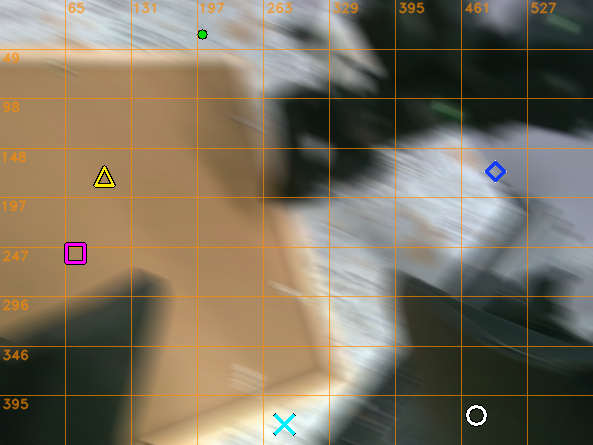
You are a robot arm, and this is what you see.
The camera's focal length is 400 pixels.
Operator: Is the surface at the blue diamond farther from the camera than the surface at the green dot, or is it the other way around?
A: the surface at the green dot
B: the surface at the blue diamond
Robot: B
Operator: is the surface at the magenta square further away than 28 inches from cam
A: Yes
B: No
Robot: B
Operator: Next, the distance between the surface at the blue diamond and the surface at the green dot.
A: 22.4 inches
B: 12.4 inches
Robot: A
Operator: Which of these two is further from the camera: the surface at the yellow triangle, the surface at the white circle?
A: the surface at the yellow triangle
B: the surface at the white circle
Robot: A
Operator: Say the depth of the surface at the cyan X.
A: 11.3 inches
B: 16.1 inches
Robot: B
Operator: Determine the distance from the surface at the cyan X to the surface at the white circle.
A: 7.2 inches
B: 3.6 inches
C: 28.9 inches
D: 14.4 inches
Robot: D
